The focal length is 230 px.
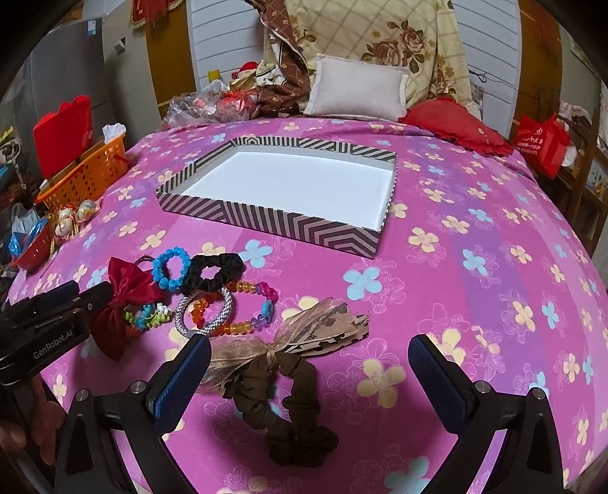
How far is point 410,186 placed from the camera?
1.092ft

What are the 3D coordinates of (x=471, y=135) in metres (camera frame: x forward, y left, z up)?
(0.500, -0.510, 0.416)

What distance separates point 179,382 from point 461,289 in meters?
0.24

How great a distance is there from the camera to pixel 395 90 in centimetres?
71.1

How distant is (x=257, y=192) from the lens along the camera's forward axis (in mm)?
325

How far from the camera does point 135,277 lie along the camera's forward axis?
0.643 feet

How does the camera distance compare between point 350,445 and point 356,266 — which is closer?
point 350,445

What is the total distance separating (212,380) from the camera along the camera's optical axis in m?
0.13

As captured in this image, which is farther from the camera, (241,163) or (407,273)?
(241,163)

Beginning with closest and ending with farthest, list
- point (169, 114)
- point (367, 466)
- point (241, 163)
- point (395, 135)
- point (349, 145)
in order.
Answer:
1. point (367, 466)
2. point (349, 145)
3. point (241, 163)
4. point (395, 135)
5. point (169, 114)

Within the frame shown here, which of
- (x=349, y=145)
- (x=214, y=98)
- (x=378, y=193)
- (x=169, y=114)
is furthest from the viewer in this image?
(x=214, y=98)

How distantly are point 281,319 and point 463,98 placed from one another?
44.96 inches

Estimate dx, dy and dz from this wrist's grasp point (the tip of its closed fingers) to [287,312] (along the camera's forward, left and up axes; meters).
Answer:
(0.068, 0.017, 0.001)

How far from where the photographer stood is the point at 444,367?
0.07m

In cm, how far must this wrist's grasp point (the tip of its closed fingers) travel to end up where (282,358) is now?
3.1

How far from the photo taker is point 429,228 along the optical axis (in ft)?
0.86

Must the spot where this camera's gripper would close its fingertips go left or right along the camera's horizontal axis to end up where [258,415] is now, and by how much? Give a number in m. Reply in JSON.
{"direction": "left", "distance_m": 0.032}

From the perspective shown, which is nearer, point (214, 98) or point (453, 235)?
point (453, 235)

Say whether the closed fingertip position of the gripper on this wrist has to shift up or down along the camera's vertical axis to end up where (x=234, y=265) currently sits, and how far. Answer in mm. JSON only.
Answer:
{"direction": "up", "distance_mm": 41}

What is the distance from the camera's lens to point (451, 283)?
0.21 m

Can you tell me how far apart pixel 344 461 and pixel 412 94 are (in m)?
1.18

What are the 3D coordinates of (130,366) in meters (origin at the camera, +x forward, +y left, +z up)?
(0.158, 0.163, -0.089)

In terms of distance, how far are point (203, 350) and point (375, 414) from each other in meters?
0.12

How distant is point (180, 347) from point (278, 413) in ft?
0.33

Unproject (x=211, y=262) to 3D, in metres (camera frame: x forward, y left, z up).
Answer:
(0.230, 0.098, 0.008)

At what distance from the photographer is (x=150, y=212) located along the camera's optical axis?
12.71 inches

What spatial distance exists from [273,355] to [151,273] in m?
0.16
